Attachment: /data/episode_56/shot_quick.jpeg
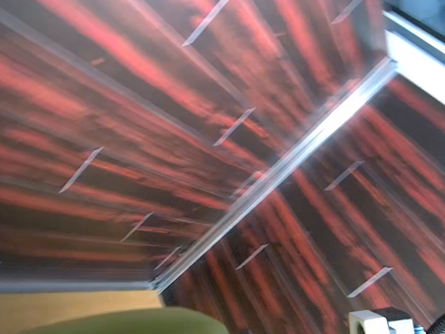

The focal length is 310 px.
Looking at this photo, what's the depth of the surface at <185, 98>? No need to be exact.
Somewhere near 568 mm.

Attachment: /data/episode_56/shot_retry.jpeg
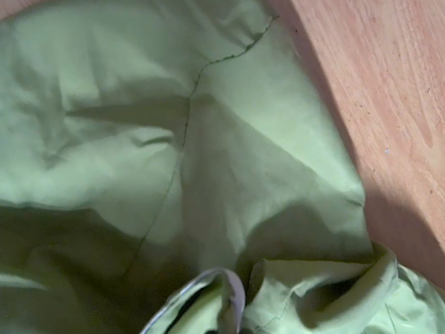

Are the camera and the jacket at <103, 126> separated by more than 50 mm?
Yep.

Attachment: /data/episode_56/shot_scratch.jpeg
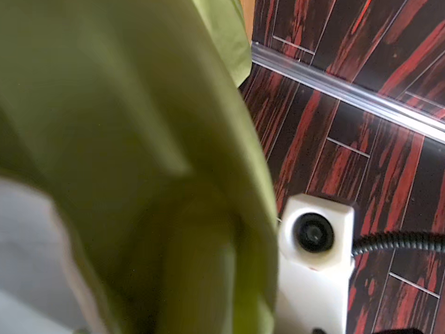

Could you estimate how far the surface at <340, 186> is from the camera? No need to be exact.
Depth: 741 mm.

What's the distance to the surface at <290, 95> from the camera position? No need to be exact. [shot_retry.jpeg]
I'd say 168 mm.

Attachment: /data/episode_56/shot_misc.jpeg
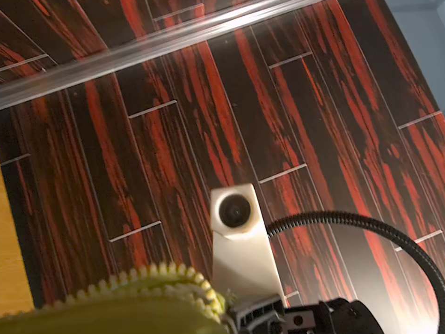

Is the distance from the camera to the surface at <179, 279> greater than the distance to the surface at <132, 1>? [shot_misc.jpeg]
Nope.

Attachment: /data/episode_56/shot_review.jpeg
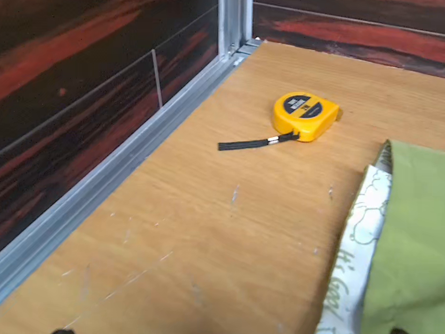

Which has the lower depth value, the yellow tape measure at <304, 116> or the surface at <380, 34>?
The yellow tape measure at <304, 116> is nearer the lens.

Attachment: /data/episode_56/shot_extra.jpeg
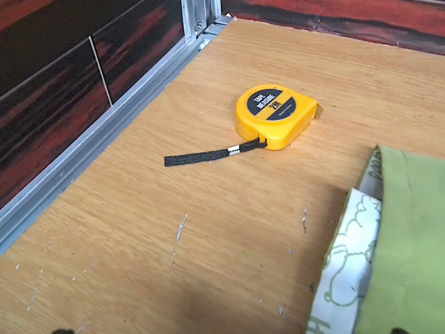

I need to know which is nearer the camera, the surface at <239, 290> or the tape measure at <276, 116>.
the surface at <239, 290>

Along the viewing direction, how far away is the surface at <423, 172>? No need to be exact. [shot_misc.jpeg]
It's about 690 mm away.

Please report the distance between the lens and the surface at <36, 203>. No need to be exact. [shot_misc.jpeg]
It's roughly 667 mm from the lens.

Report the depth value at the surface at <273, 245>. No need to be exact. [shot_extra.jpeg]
Somewhere near 204 mm.

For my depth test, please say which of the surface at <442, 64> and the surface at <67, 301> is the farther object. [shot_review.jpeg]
That would be the surface at <442, 64>.

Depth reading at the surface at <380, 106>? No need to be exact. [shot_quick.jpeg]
Estimated at 821 mm.

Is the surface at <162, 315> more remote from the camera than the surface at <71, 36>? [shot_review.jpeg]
Nope.

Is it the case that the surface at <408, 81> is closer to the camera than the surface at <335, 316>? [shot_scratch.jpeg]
Nope.

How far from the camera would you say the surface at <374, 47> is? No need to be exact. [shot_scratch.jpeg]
The camera is 655 mm from the surface at <374, 47>.

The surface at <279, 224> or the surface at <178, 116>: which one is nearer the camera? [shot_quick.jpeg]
The surface at <178, 116>, I think.

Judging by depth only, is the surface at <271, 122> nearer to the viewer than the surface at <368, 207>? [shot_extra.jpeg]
Nope.

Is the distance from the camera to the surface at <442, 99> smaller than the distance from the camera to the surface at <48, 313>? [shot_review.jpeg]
Nope.

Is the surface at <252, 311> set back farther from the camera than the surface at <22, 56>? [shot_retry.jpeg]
Yep.

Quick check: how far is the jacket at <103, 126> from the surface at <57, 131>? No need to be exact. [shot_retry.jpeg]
My estimate is 17 mm.

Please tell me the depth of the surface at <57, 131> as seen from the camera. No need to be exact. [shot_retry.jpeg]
Roughly 121 mm.

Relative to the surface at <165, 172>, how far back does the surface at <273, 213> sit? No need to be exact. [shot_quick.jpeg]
212 mm behind.

